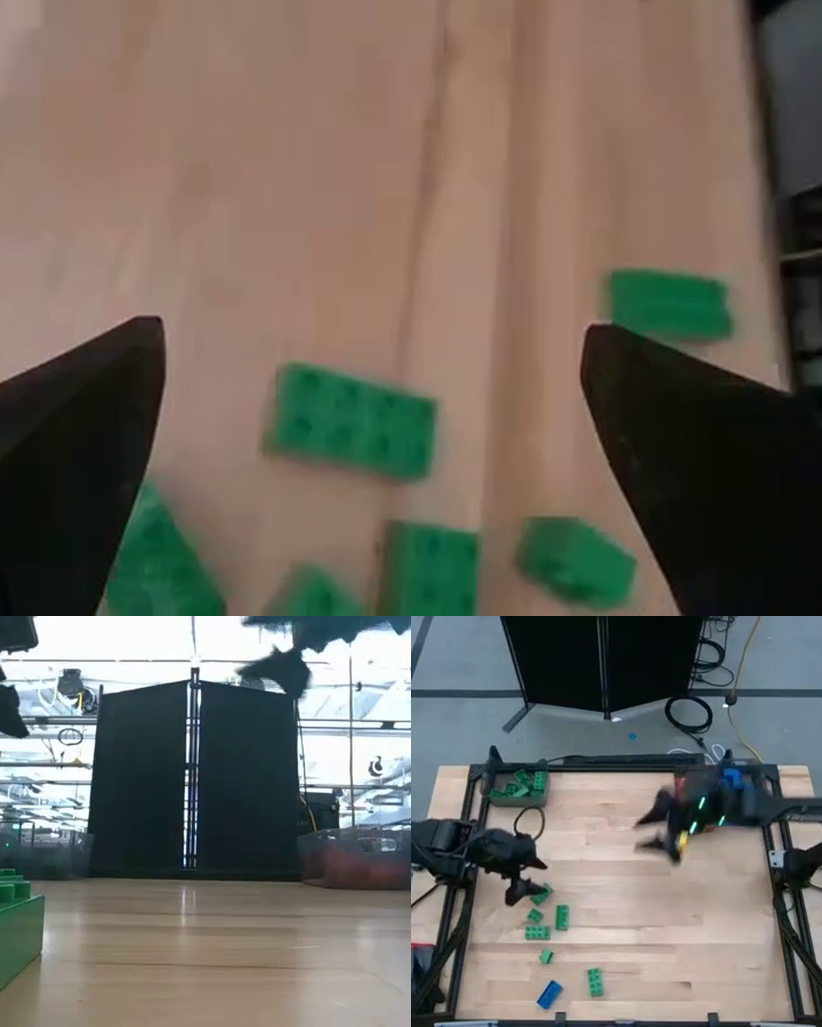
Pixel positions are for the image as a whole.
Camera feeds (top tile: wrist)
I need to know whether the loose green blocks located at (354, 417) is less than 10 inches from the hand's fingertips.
Yes
